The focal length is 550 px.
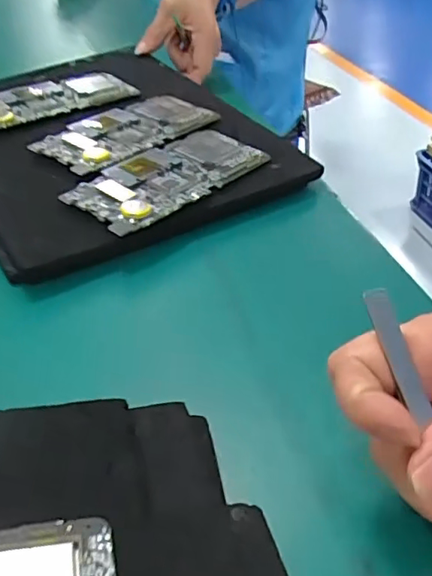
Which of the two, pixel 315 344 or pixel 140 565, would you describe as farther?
pixel 315 344

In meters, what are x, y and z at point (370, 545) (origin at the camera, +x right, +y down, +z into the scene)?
(0.065, 0.108, 0.223)

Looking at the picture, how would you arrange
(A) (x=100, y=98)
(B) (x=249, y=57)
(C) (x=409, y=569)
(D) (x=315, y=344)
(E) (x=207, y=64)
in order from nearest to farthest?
(C) (x=409, y=569) < (D) (x=315, y=344) < (A) (x=100, y=98) < (E) (x=207, y=64) < (B) (x=249, y=57)

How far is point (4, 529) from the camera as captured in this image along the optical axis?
174 mm

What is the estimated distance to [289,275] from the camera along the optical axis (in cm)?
39.3

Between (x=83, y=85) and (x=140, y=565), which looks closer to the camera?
(x=140, y=565)

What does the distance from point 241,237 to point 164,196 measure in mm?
62

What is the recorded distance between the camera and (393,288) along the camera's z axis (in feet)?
1.220

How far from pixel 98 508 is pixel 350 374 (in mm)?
101

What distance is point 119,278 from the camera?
370 mm

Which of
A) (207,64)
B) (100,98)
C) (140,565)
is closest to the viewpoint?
(140,565)

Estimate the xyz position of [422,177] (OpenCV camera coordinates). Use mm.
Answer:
(612, -326, 1636)

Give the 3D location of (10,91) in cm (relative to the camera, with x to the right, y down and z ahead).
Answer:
(-18.5, -17.6, 52.5)

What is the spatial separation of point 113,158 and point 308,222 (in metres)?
0.158

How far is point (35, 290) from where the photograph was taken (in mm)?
363

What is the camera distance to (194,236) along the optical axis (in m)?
0.393

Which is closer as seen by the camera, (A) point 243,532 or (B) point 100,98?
(A) point 243,532

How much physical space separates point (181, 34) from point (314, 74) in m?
1.997

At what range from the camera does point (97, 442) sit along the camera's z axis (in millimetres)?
213

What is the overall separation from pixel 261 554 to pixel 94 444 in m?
0.076

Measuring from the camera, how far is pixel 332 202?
1.432ft

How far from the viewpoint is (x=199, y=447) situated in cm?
24.2
